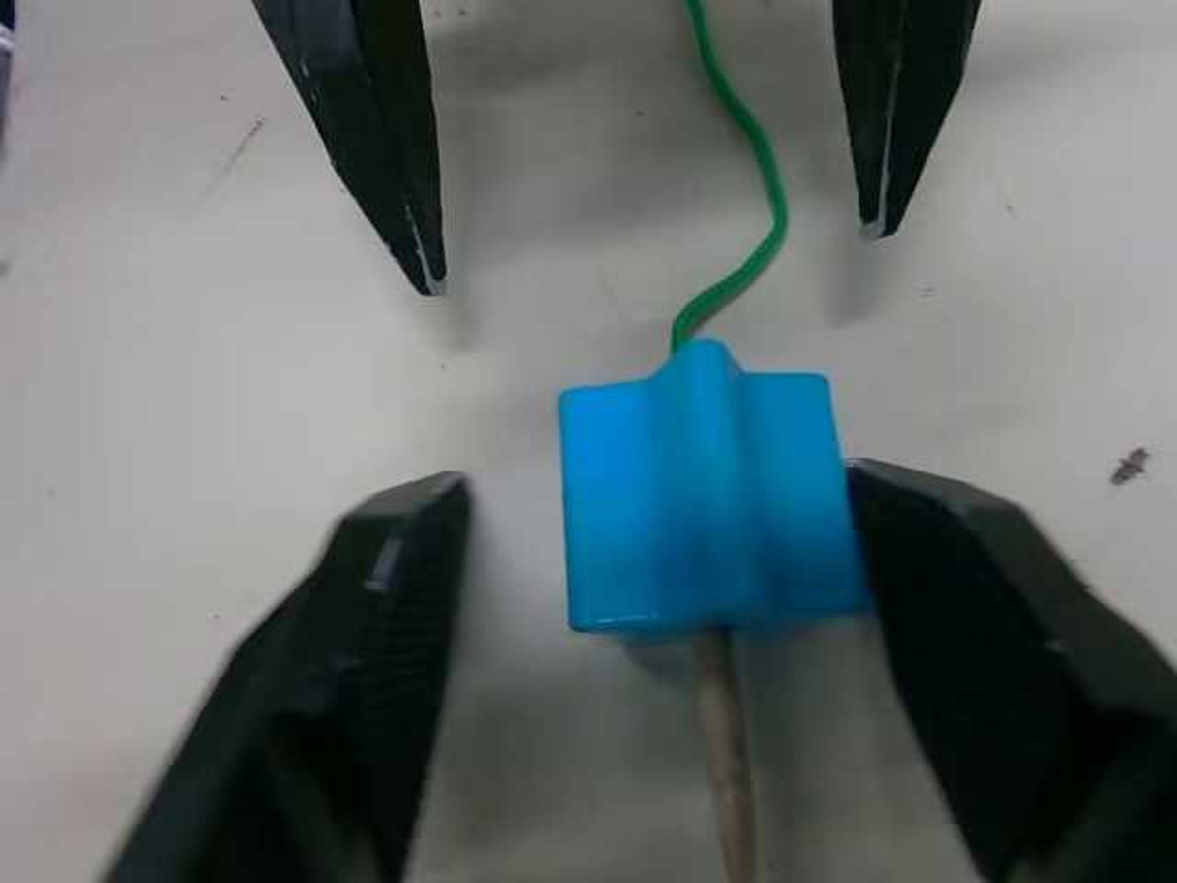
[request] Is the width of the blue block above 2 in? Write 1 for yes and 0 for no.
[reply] 0
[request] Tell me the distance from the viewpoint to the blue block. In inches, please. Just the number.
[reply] 3.1
